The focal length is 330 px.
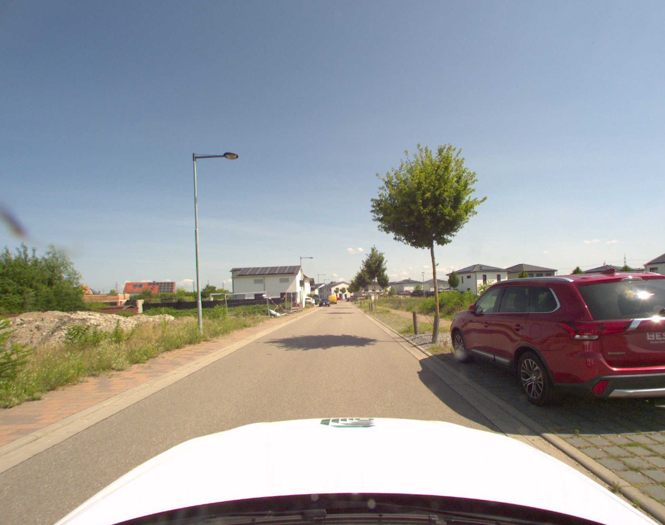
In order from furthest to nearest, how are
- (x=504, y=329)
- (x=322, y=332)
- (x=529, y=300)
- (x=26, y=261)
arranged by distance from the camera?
(x=26, y=261)
(x=322, y=332)
(x=504, y=329)
(x=529, y=300)

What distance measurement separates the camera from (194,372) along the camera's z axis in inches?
261

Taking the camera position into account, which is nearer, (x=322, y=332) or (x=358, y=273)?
(x=322, y=332)

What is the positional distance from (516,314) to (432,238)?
6072 millimetres

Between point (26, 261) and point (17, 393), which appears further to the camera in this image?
point (26, 261)

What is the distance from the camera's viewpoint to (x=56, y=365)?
5.70 m

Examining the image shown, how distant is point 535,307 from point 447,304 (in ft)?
56.8

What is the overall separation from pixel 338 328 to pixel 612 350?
1240 centimetres

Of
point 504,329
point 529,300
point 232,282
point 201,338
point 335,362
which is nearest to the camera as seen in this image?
point 529,300

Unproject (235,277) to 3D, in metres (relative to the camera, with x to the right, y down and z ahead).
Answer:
(-16.75, 2.71, 58.01)

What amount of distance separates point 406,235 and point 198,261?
7.30 meters

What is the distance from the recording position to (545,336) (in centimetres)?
383

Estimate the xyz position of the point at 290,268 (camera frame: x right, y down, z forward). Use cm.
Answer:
(-760, 108, 6099)

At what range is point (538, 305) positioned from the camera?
165 inches

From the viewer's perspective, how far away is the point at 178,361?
7.73 m

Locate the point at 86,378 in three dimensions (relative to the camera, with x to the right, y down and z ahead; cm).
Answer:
(-459, 215, 614)

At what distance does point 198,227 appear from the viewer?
1188 centimetres

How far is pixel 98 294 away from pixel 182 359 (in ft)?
255

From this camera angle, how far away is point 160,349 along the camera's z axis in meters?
8.78

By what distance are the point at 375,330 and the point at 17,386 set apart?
11.0 metres

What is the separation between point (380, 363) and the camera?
6.98 meters

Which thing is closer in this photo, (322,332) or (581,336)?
(581,336)

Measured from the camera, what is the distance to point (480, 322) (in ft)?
19.0
